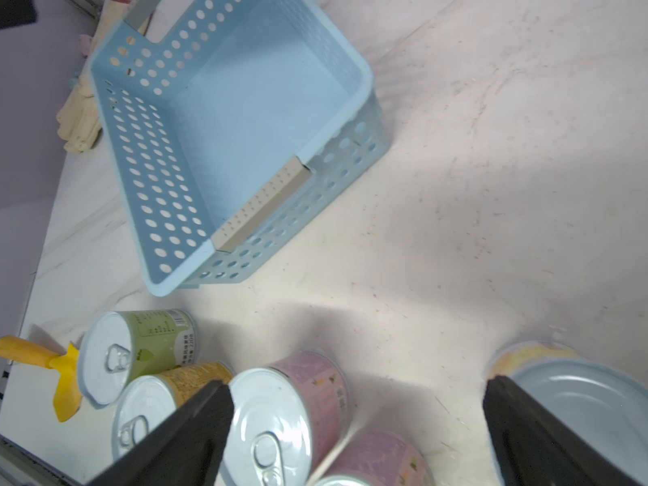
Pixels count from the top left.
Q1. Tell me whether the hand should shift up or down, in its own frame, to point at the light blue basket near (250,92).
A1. Move the gripper up.

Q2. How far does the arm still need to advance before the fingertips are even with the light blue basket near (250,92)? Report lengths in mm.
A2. Roughly 290 millimetres ahead of the tips.

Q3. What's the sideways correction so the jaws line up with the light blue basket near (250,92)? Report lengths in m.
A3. Around 0.124 metres to the left.

